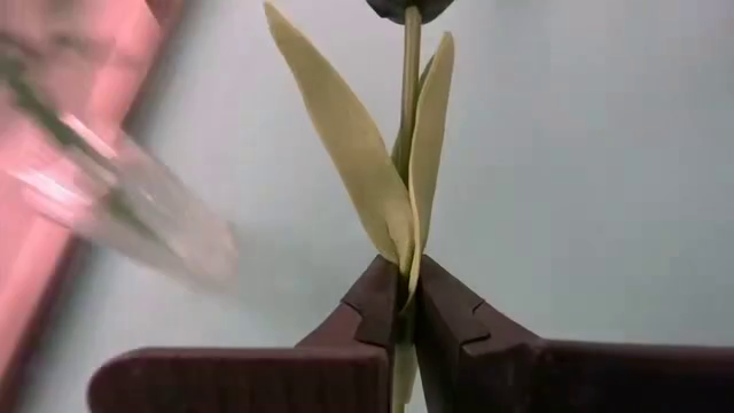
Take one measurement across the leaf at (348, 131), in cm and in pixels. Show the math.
True size ≈ 1.4 cm
Opposite edges: (324, 143), (371, 120)
Size in pixels = √((371 - 324)² + (143 - 120)²) = 52 px
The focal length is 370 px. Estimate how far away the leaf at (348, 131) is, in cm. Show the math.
Distance = focal length · true size / size in pixels = 370 · 1.4 / 52 = 10.0 cm
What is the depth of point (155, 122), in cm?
31.2
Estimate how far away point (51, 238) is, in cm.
27.0
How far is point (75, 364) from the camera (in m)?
0.244
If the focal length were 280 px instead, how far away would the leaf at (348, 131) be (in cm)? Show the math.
Distance = focal length · true size / size in pixels = 280 · 1.4 / 52 = 7.5 cm
